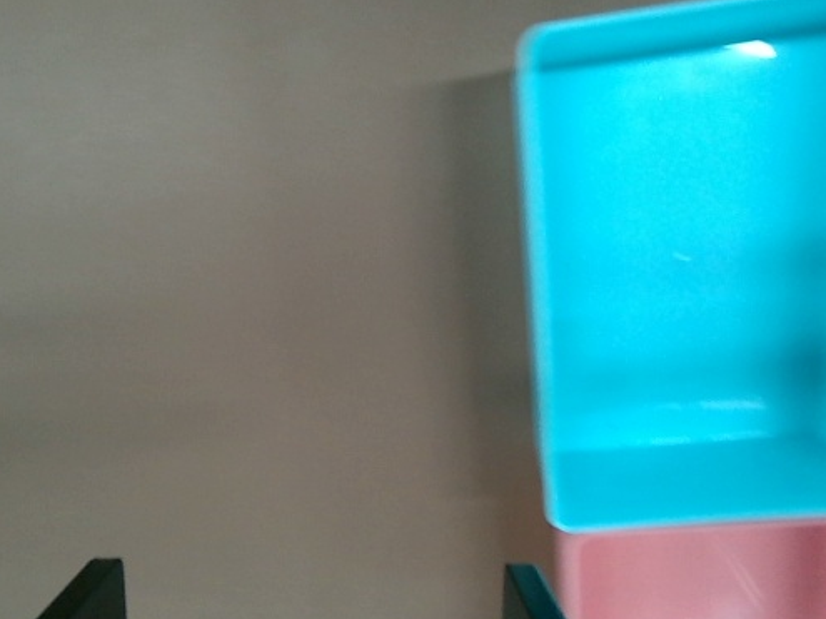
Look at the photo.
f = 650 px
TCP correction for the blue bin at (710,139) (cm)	right 26.2, then up 17.0
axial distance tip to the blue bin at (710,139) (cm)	31.4
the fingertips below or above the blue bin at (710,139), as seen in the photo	below
